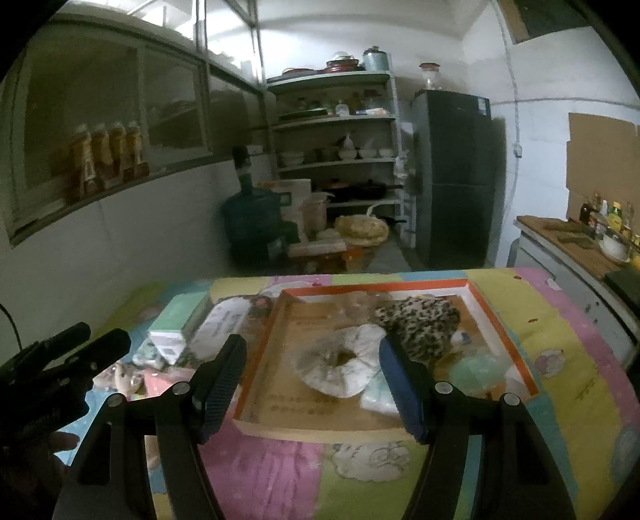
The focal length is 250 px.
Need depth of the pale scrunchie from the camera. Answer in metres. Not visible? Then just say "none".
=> 0.24 meters
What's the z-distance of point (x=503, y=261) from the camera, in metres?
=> 1.70 meters
